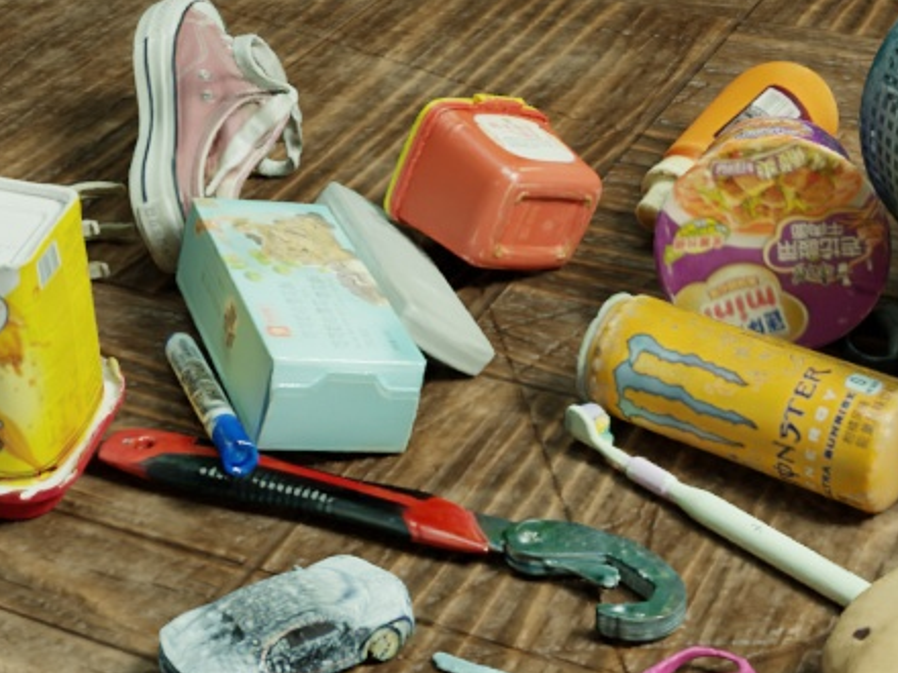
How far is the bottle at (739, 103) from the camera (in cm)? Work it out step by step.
Opposite edges: (635, 208), (837, 109)
Actual size across the line of sight: about 12.5 cm
Apparent size = sqrt((837 - 635)^2 + (208 - 109)^2) = 225 px
Focal length: about 1870 px
Depth = focal length * actual size / apparent size = 1870 * 12.5 / 225 = 103.9 cm
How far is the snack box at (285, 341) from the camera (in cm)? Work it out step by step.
Opposite edges: (229, 198), (364, 453)
Actual size across the line of sight: about 13.8 cm
Apparent size = sqrt((364 - 229)^2 + (453 - 198)^2) = 289 px
Depth = focal length * actual size / apparent size = 1870 * 13.8 / 289 = 89.3 cm
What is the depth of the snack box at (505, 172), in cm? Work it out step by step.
Opposite edges: (390, 183), (601, 182)
Actual size across the line of sight: about 11.1 cm
Apparent size = sqrt((601 - 390)^2 + (183 - 182)^2) = 211 px
Depth = focal length * actual size / apparent size = 1870 * 11.1 / 211 = 98.4 cm
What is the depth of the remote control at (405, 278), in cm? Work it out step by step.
Opposite edges: (338, 182), (474, 376)
Actual size across the line of sight: about 12.0 cm
Apparent size = sqrt((474 - 338)^2 + (376 - 182)^2) = 237 px
Depth = focal length * actual size / apparent size = 1870 * 12.0 / 237 = 94.7 cm
